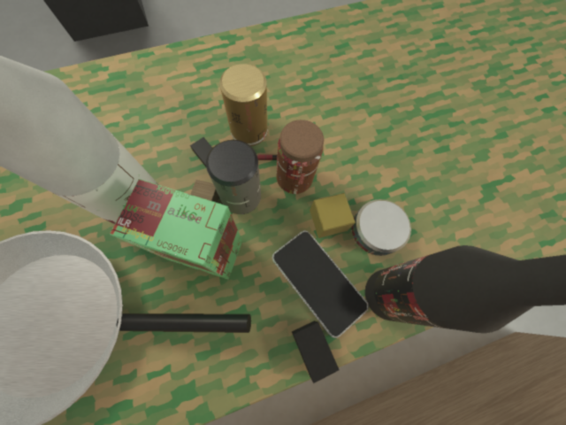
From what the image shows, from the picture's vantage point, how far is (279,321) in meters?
0.406

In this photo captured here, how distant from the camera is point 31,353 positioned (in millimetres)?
376

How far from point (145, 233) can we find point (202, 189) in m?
0.165

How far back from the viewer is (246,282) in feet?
1.383

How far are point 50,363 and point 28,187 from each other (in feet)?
0.908

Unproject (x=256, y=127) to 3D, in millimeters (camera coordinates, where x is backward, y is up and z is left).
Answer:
(-443, 136, 43)

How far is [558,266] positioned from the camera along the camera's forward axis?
0.535ft

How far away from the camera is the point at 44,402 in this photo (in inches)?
13.79

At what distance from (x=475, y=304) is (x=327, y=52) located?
537mm

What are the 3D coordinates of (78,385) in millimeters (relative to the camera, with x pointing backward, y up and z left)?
(-354, -220, 261)

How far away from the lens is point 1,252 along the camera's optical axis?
15.20 inches

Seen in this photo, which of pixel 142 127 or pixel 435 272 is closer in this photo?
pixel 435 272

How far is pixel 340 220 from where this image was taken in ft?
1.336

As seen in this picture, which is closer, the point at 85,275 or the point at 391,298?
the point at 391,298

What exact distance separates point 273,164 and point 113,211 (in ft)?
0.832

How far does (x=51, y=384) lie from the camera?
1.201 feet

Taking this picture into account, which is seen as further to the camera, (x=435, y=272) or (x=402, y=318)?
(x=402, y=318)

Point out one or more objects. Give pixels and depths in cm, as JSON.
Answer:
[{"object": "box", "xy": [315, 351], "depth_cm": 36.2}, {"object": "block", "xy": [332, 215], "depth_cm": 40.9}, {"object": "can", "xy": [381, 227], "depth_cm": 42.1}]
